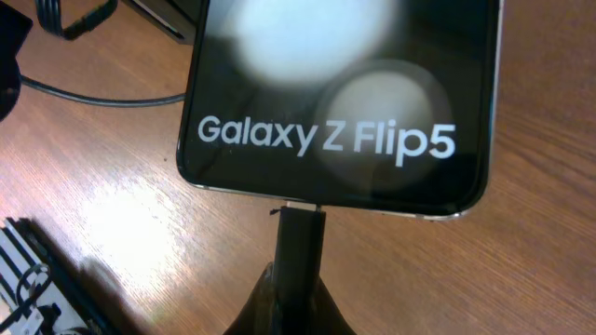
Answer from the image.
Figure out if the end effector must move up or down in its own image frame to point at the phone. up
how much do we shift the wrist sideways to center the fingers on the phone 1.0 cm right
